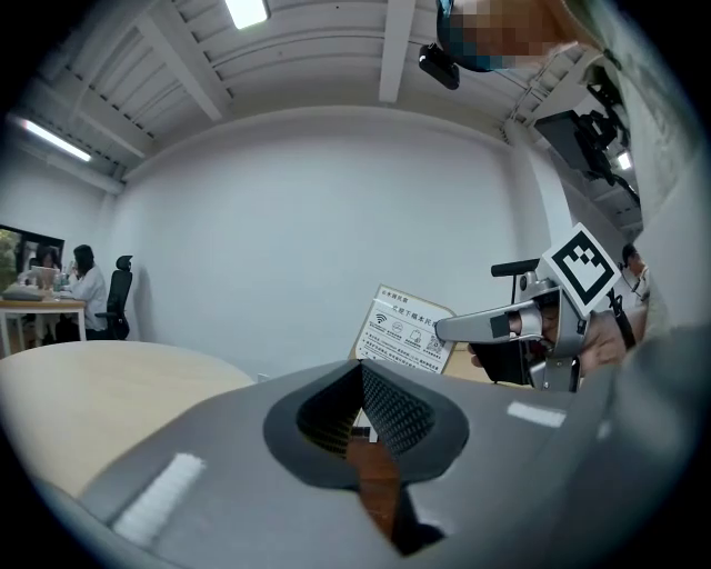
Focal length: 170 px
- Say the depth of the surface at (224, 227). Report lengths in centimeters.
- about 104 centimetres
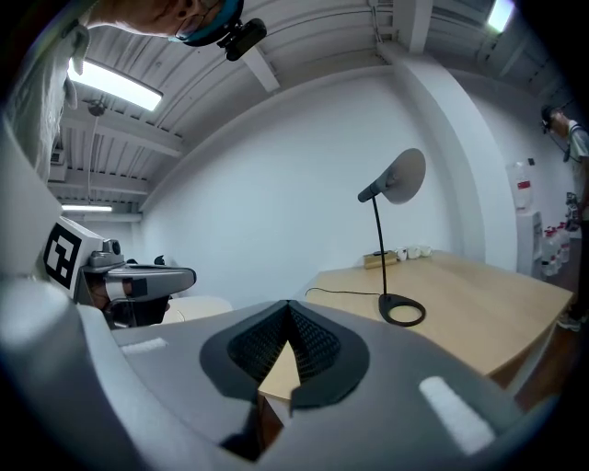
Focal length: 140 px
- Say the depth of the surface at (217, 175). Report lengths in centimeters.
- about 145 centimetres
